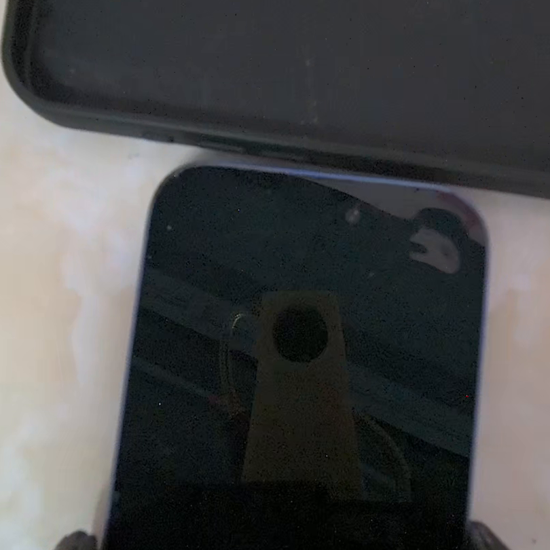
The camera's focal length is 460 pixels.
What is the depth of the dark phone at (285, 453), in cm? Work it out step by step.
Actual span ≈ 6.9 cm
Opposite edges: (120, 439), (469, 469)
Span in pixels = √((469 − 120)² + (469 − 439)²) = 350 px
Depth = focal length × actual span / span in pixels = 460 × 6.9 / 350 = 9.1 cm
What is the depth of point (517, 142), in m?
0.102
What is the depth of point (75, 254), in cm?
10.4
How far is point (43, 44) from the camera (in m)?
0.105
